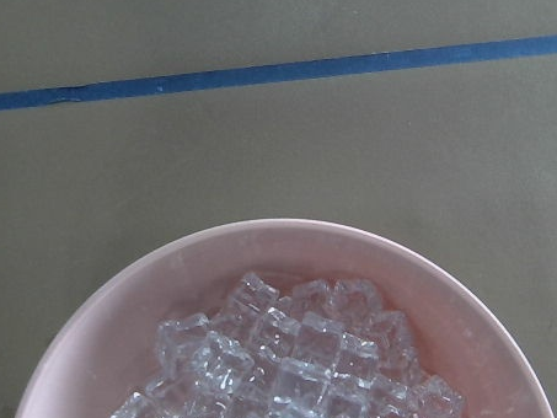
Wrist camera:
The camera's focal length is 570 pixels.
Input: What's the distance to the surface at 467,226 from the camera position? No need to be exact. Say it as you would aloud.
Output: twelve inches
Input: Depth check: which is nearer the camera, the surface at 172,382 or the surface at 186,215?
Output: the surface at 172,382
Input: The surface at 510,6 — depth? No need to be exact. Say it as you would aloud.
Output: twelve inches
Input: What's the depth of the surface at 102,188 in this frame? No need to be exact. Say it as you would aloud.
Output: thirteen inches
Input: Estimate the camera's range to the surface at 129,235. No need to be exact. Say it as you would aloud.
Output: thirteen inches
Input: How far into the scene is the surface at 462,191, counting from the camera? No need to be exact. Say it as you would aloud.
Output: twelve inches
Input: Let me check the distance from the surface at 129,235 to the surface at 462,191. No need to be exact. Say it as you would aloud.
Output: seven inches
